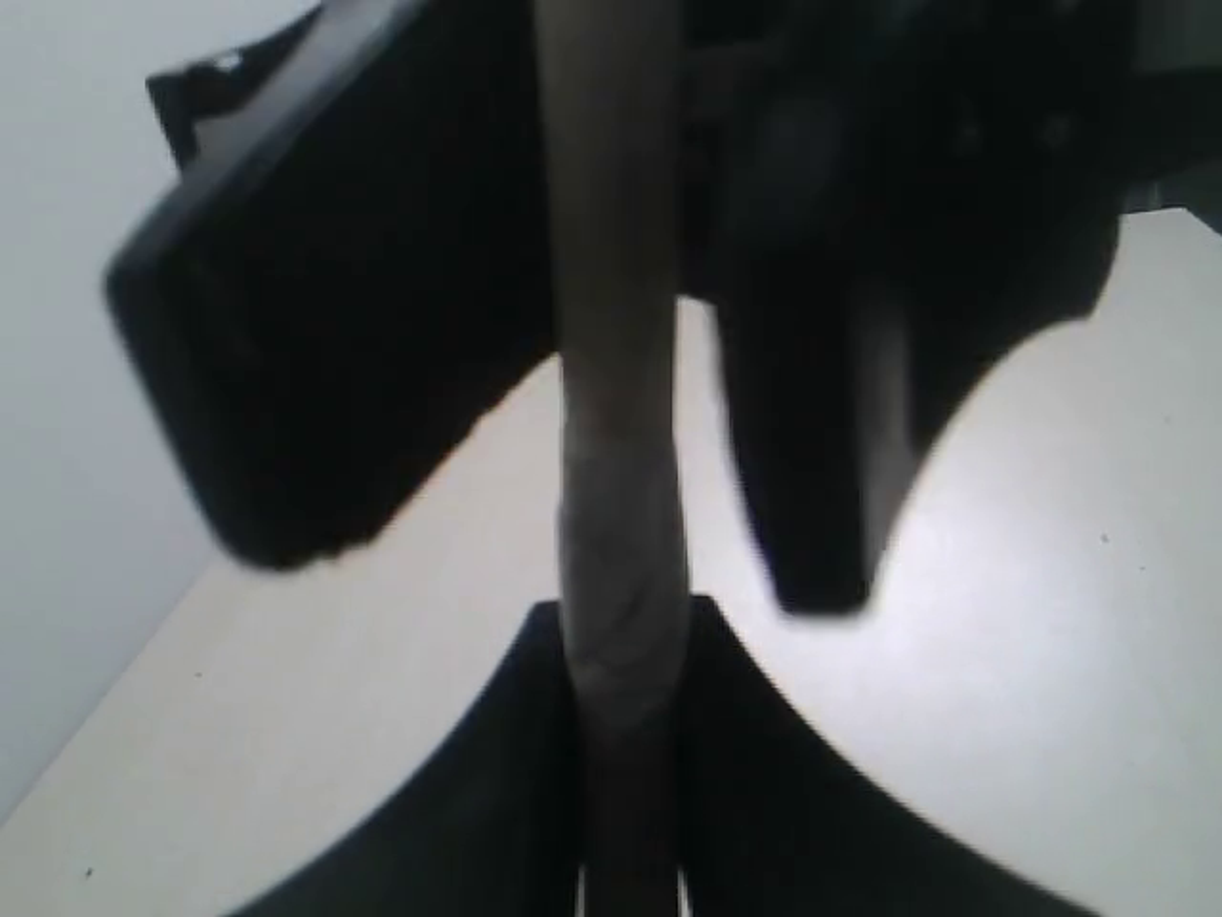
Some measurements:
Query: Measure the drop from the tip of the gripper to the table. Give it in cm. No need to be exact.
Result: 21
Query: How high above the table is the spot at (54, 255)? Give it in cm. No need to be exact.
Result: 21
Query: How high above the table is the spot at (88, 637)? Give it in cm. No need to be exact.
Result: 3
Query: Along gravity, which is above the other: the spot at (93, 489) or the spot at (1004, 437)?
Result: spot at (93, 489)
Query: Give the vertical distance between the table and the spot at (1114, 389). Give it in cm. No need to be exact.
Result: 0
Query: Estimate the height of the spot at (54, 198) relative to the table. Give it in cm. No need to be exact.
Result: 23
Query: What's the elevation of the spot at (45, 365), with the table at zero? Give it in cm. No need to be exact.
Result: 16
